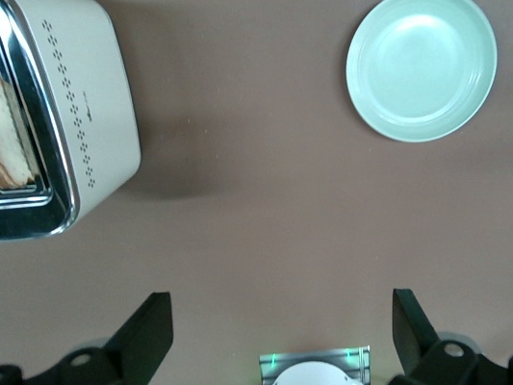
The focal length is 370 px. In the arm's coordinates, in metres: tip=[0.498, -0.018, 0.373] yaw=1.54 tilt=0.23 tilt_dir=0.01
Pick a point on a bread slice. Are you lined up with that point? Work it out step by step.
Bread slice: at (14, 173)
Where the gripper would land: (297, 118)
Gap right in the image ≈ -0.262 m
Gap up in the image ≈ -0.005 m
Image right, in the arm's axes = (cos(yaw), sin(yaw)) = (cos(1.54), sin(1.54)) = (0.031, 1.000)
Image up, in the arm's axes = (-sin(yaw), cos(yaw)) = (-1.000, 0.031)
Move = gap right * image right + gap up * image up = -0.262 * (0.031, 1.000) + (-0.005) * (-1.000, 0.031) = (-0.003, -0.262) m
Target = tip + move = (0.498, -0.018) + (-0.003, -0.262) = (0.495, -0.280) m
Length of the move = sqrt((-0.003)^2 + (-0.262)^2) = 0.262 m
Lined up (within 0.02 m)? 0.262 >= 0.02, so no
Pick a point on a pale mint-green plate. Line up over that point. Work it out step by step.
Pale mint-green plate: at (422, 64)
Where the gripper would land: (297, 118)
Gap right in the image ≈ 0.170 m
Gap up in the image ≈ 0.070 m
Image right, in the arm's axes = (cos(yaw), sin(yaw)) = (cos(1.54), sin(1.54)) = (0.031, 1.000)
Image up, in the arm's axes = (-sin(yaw), cos(yaw)) = (-1.000, 0.031)
Move = gap right * image right + gap up * image up = 0.170 * (0.031, 1.000) + 0.070 * (-1.000, 0.031) = (-0.065, 0.172) m
Target = tip + move = (0.498, -0.018) + (-0.065, 0.172) = (0.433, 0.154) m
Length of the move = sqrt((-0.065)^2 + 0.172^2) = 0.184 m
Already lined up (within 0.02 m)? 0.184 >= 0.02, so no
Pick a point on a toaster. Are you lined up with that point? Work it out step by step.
Toaster: at (68, 148)
Where the gripper would land: (297, 118)
Gap right in the image ≈ -0.219 m
Gap up in the image ≈ 0.013 m, after correcting for the viewing angle (in raw pixels, the point is below the landing spot)
Image right, in the arm's axes = (cos(yaw), sin(yaw)) = (cos(1.54), sin(1.54)) = (0.031, 1.000)
Image up, in the arm's axes = (-sin(yaw), cos(yaw)) = (-1.000, 0.031)
Move = gap right * image right + gap up * image up = -0.219 * (0.031, 1.000) + 0.013 * (-1.000, 0.031) = (-0.020, -0.219) m
Target = tip + move = (0.498, -0.018) + (-0.020, -0.219) = (0.478, -0.237) m
Length of the move = sqrt((-0.020)^2 + (-0.219)^2) = 0.220 m
Lined up (within 0.02 m)? 0.220 >= 0.02, so no
